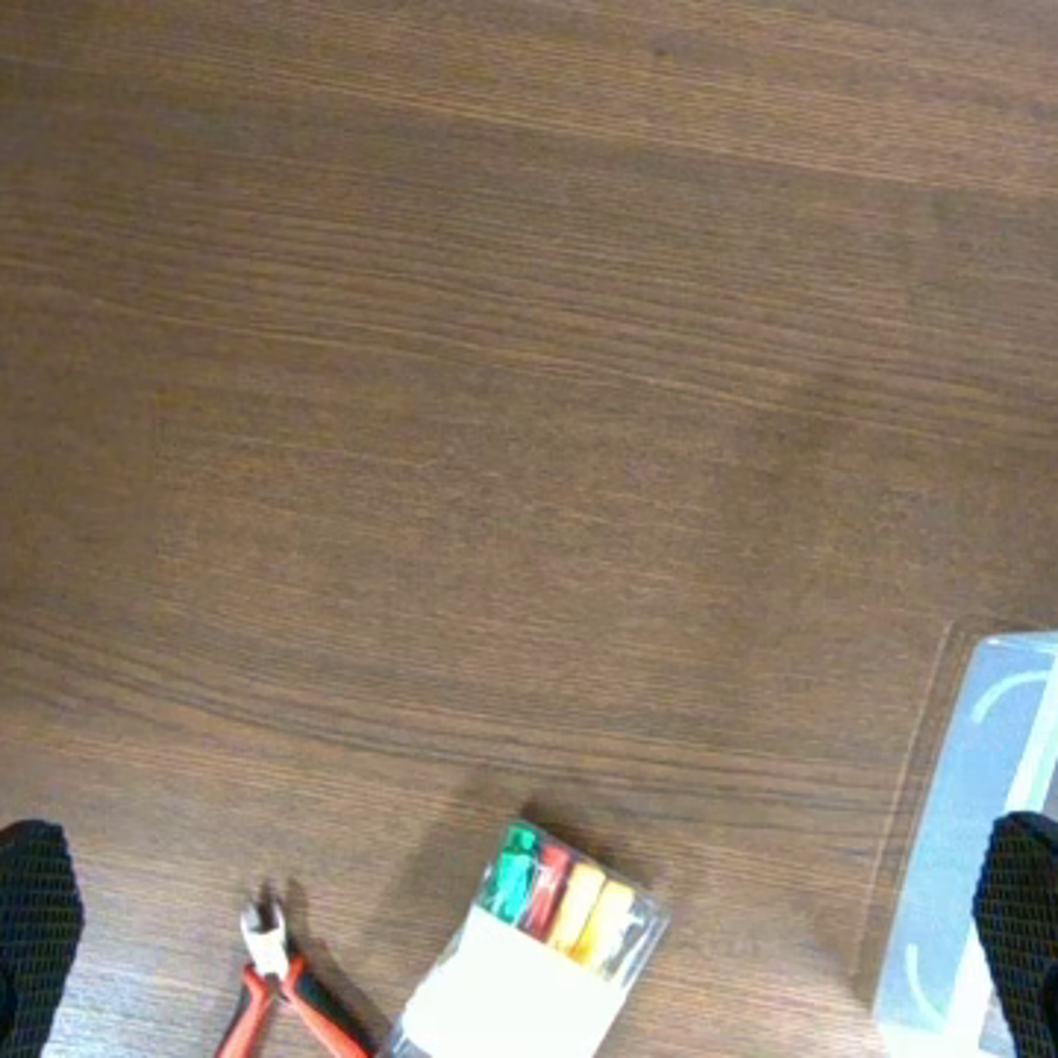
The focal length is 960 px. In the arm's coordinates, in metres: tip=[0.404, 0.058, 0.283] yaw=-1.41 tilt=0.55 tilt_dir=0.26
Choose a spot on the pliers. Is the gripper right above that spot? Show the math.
Pliers: pixel (274, 974)
Spot straight below the gripper: (570, 682)
Error right in the image ≈ -0.115 m
Error up in the image ≈ -0.116 m
Image right, in the arm's axes = (cos(yaw), sin(yaw)) = (cos(-1.41), sin(-1.41)) = (0.160, -0.987)
Image up, in the arm's axes = (-sin(yaw), cos(yaw)) = (0.987, 0.160)
Move = error right * image right + error up * image up = -0.115 * (0.160, -0.987) + (-0.116) * (0.987, 0.160) = (-0.133, 0.095) m
New position = tip + move = (0.404, 0.058) + (-0.133, 0.095) = (0.271, 0.153) m
Distance to move = sqrt((-0.133)^2 + 0.095^2) = 0.163 m
Lined up (within 0.02 m)? 0.163 >= 0.02, so no
